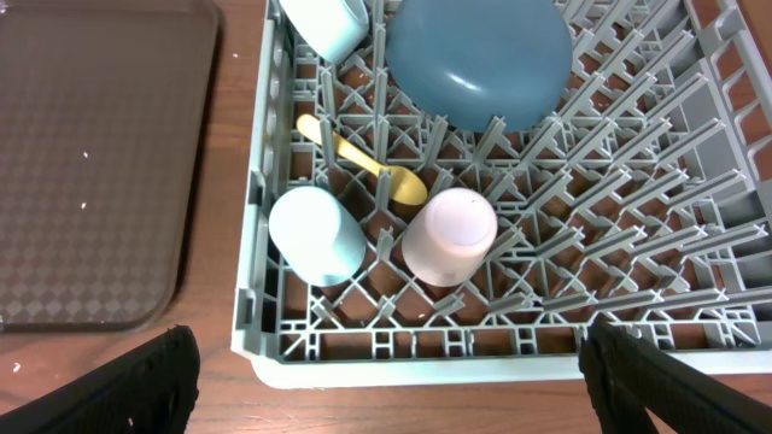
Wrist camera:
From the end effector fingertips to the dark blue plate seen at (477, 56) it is 34 centimeters.
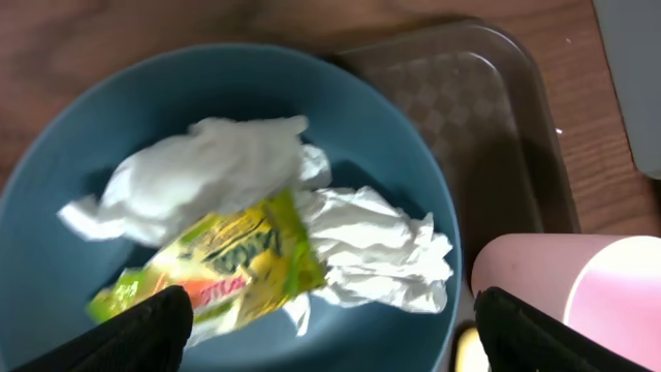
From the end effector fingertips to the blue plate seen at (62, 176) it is 14 centimeters.
